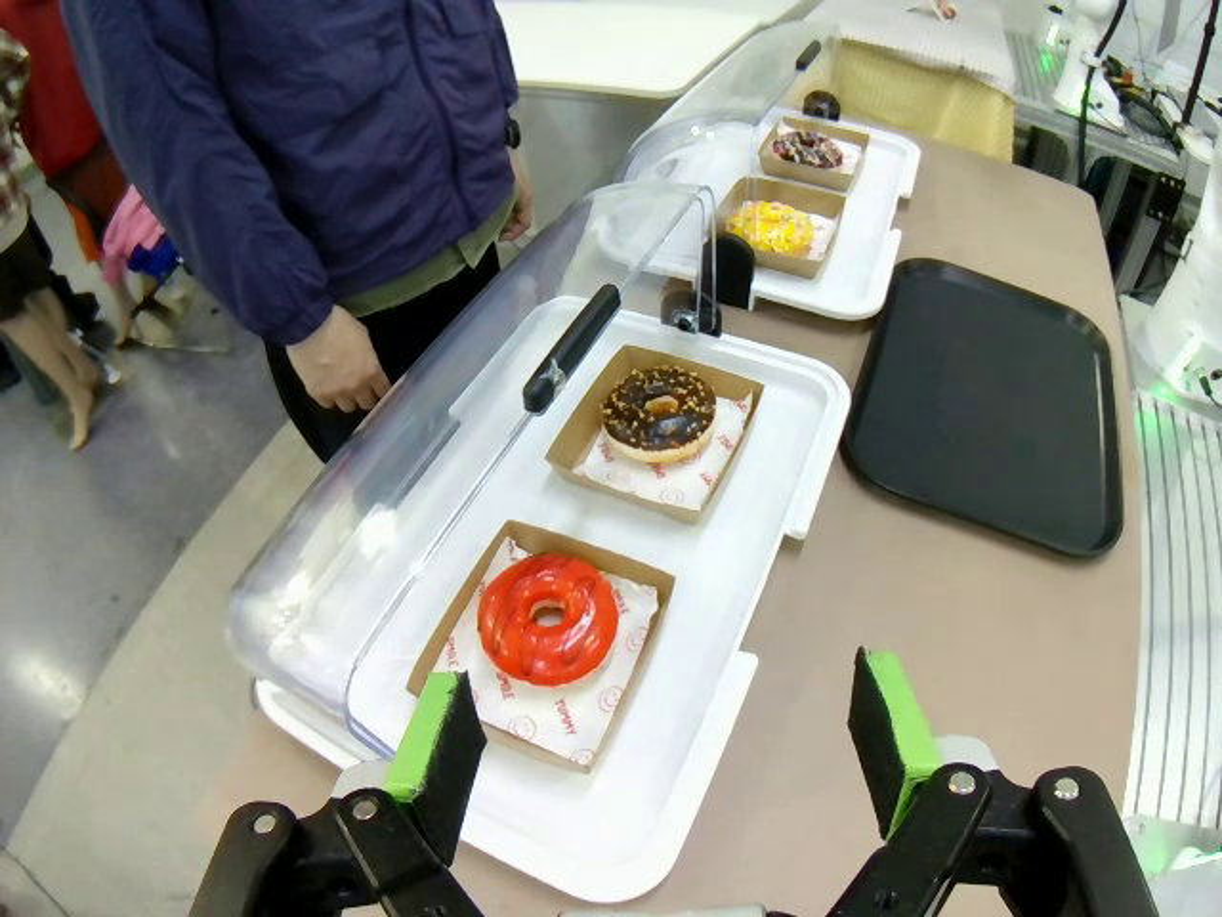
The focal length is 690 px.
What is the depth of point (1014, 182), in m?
0.84
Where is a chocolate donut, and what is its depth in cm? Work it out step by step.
Pixel: (659, 411)
Edges: (602, 414), (715, 414)
Apparent size = 715 - 602 = 113 px
Physical size ≈ 9.0 cm
Depth = focal length * physical size / apparent size = 690 * 9.0 / 113 = 55.0 cm
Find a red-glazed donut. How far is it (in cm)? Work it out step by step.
Pixel: (531, 650)
Edges: (480, 619), (617, 619)
Apparent size = 617 - 480 = 137 px
Physical size ≈ 8.9 cm
Depth = focal length * physical size / apparent size = 690 * 8.9 / 137 = 44.8 cm
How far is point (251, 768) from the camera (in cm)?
40.5
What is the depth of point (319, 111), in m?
0.54
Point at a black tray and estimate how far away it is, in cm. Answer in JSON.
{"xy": [982, 419], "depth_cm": 56.6}
